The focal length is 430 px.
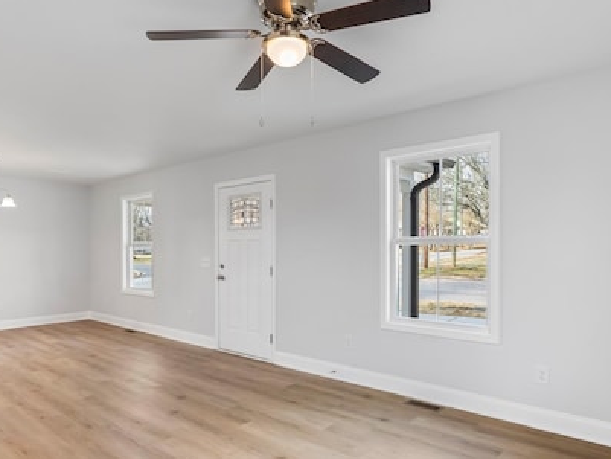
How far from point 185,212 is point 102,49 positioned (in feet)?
11.6

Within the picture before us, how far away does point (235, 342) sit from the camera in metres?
5.25

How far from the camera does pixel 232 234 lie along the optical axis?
5396mm

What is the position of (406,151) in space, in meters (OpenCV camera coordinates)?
(0.88, -0.68, 3.96)

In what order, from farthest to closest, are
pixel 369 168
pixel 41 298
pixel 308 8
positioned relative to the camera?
1. pixel 41 298
2. pixel 369 168
3. pixel 308 8

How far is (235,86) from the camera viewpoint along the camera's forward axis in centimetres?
327

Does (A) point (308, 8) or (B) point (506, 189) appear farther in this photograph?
(B) point (506, 189)

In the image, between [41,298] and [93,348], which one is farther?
[41,298]

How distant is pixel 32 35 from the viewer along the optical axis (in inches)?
94.6

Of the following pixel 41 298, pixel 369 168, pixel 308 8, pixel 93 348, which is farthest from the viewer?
pixel 41 298

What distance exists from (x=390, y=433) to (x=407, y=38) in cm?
261

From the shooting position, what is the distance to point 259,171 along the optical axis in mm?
5093

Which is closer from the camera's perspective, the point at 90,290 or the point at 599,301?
the point at 599,301

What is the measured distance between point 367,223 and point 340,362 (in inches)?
56.2

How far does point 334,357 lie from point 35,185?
6.09 m

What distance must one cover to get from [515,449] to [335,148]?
2968mm

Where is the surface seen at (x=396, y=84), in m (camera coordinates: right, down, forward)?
(0.66, -1.06, 3.31)

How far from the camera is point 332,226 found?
4.41 m

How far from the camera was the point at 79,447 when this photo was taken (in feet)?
8.69

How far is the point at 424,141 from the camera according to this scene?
3862mm

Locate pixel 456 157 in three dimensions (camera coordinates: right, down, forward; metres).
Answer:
(1.29, -0.61, 3.87)

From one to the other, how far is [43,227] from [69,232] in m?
0.45

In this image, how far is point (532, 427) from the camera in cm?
320
